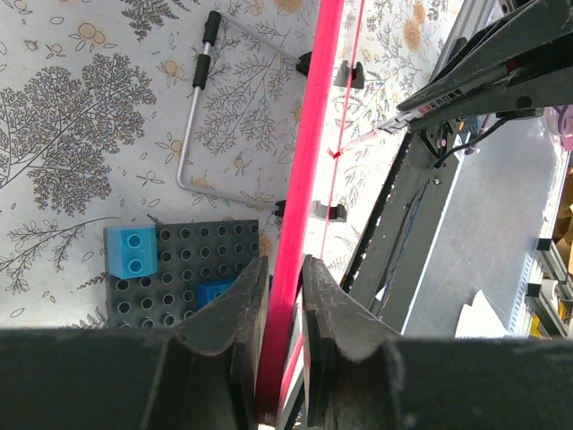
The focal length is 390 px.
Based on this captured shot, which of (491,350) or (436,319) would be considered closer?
(491,350)

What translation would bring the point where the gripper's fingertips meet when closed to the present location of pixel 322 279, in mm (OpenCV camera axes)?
(10, -1, -34)

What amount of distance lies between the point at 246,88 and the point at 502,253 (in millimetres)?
598

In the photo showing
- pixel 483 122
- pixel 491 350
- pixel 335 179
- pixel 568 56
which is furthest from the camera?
pixel 483 122

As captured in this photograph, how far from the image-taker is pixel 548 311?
0.815m

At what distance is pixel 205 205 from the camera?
32.0cm

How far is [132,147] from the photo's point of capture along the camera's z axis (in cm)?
28.3

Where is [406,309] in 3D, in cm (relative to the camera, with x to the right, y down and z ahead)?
(16.0, 12.6, 50.7)

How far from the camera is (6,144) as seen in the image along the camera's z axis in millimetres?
236

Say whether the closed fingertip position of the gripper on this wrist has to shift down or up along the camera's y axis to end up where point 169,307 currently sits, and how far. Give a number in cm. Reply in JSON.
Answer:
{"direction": "down", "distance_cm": 4.9}

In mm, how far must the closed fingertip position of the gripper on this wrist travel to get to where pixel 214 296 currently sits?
164

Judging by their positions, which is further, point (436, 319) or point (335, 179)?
point (436, 319)

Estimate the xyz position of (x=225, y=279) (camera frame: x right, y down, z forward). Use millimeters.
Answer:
(-50, 53, 315)

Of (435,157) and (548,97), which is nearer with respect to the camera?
(548,97)

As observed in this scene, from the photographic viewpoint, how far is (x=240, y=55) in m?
0.341

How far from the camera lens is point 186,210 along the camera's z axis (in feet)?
1.019

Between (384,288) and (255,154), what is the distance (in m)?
0.246

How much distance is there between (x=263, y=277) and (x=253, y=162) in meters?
0.243

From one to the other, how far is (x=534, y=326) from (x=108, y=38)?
37.11 inches

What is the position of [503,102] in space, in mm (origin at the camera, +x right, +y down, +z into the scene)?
(127, -66, 221)

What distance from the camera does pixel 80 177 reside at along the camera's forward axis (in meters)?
0.261

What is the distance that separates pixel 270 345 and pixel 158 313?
0.206 m

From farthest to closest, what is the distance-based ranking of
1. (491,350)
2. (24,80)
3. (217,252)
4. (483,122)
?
(483,122) > (217,252) > (24,80) > (491,350)

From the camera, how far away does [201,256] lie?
304 mm

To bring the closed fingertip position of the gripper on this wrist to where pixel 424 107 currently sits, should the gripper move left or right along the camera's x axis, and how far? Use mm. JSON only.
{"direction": "right", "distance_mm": 93}

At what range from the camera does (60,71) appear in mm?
253

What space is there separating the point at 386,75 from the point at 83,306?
41.2 centimetres
